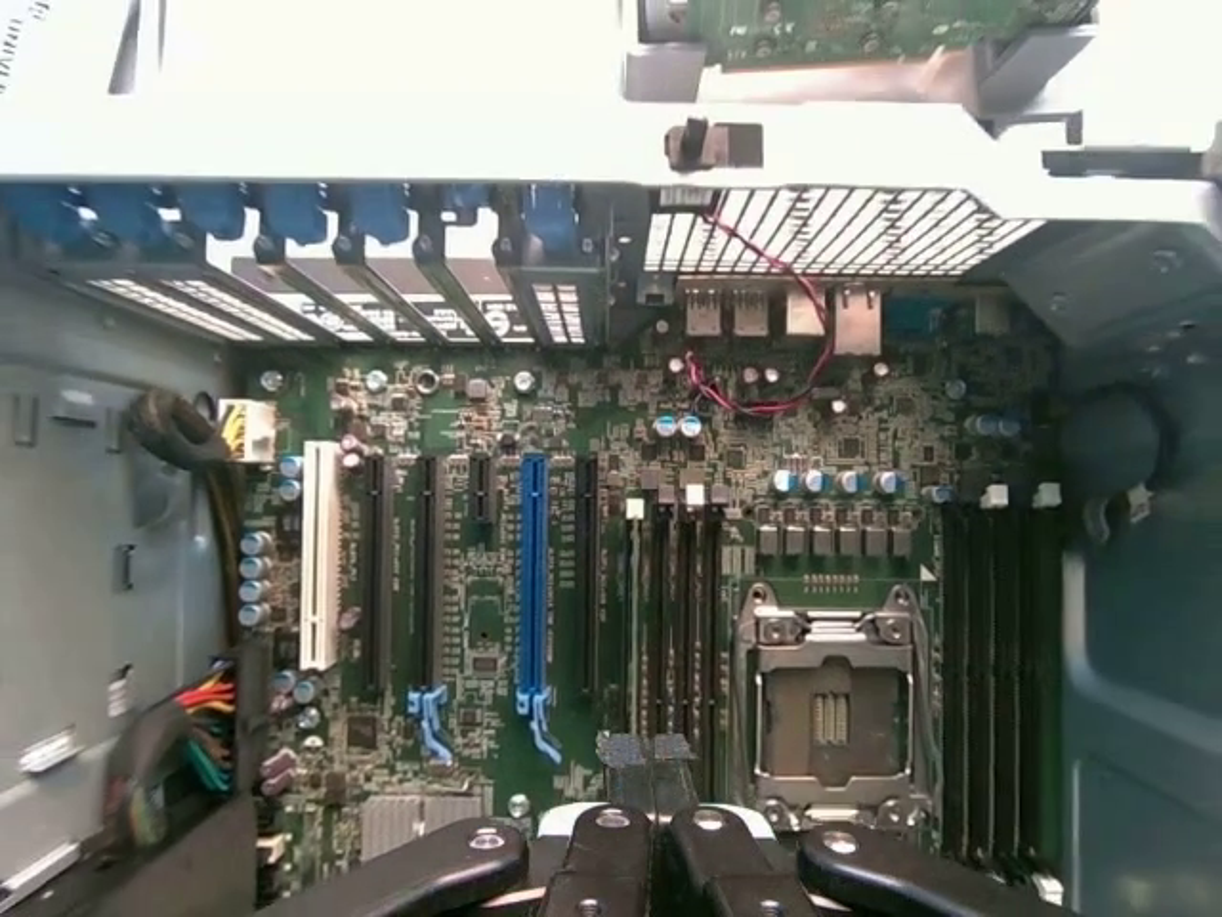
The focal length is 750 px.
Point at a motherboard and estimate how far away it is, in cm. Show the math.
Position in the image: (520, 554)
Opposite edges: (244, 602), (1035, 562)
Apparent size = sqrt((1035 - 244)^2 + (602 - 562)^2) = 792 px
Physical size ≈ 30.8 cm
Distance = focal length * physical size / apparent size = 750 * 30.8 / 792 = 29.2 cm
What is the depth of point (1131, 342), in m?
0.233
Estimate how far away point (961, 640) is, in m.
0.292
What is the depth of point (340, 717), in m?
0.293
